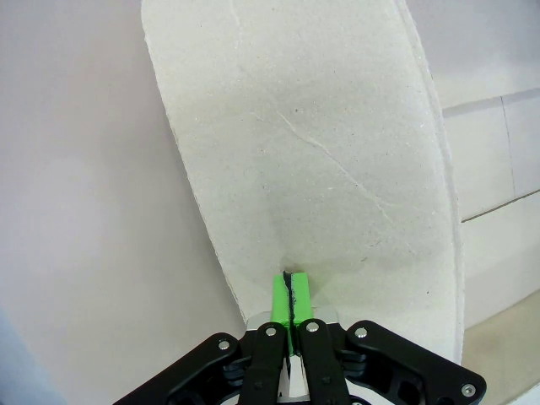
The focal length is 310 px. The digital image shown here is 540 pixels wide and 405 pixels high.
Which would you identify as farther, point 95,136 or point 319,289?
point 95,136

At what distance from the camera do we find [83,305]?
0.262 meters

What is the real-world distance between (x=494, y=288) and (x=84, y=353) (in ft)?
1.476

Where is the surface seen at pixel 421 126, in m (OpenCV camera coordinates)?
(0.066, -0.035, 0.118)

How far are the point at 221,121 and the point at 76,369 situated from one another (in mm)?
364

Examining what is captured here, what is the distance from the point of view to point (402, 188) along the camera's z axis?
127mm

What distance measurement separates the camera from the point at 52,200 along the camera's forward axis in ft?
0.767

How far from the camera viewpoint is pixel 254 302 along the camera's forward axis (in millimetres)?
160

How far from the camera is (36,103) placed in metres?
0.211

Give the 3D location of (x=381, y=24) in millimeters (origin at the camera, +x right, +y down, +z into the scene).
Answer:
(48, -77, 108)

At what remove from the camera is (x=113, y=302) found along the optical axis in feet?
0.845

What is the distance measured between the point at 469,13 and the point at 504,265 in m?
0.234

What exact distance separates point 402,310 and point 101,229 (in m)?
0.238

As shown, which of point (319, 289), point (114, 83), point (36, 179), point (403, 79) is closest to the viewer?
point (403, 79)

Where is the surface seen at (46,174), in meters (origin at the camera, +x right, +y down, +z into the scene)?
(-0.203, -0.030, 0.228)

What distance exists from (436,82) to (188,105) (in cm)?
18.4

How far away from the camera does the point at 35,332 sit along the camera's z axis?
281mm

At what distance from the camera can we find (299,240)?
0.471 ft

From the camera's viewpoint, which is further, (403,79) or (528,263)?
(528,263)

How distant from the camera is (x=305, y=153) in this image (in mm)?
131

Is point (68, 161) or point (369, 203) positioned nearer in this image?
point (369, 203)

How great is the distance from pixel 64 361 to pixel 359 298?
36.8 cm

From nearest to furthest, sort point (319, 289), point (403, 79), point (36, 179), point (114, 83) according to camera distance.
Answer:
point (403, 79) → point (319, 289) → point (114, 83) → point (36, 179)
